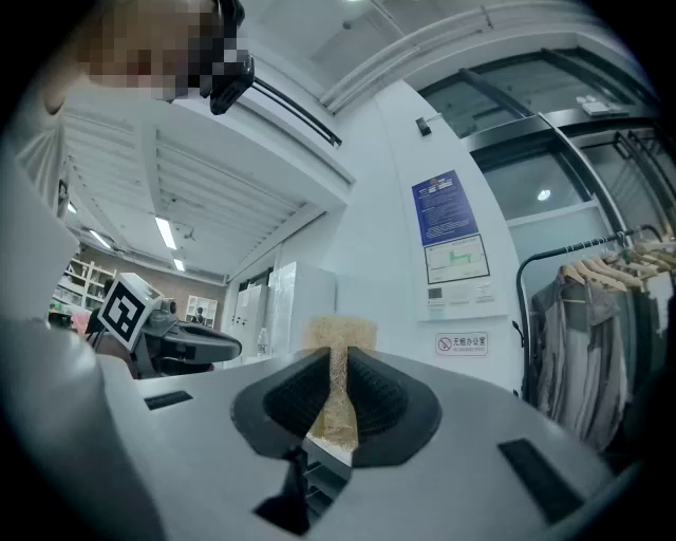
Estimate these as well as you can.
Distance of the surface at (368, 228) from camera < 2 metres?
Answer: yes
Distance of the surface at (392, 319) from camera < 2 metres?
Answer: yes
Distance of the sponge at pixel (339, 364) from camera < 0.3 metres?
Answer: yes
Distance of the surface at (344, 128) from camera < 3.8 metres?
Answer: yes
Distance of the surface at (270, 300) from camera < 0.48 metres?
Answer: no
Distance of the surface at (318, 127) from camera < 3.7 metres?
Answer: yes
